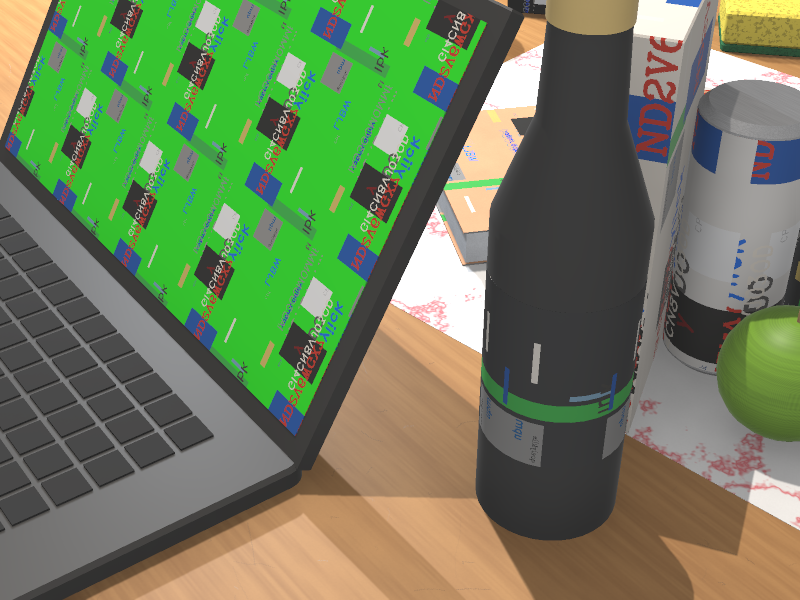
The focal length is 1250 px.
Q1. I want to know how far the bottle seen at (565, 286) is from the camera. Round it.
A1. That's 44 cm.

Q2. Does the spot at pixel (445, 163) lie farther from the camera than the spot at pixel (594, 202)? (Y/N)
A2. Y

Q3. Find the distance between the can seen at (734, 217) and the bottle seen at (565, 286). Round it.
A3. Estimated: 14 cm.

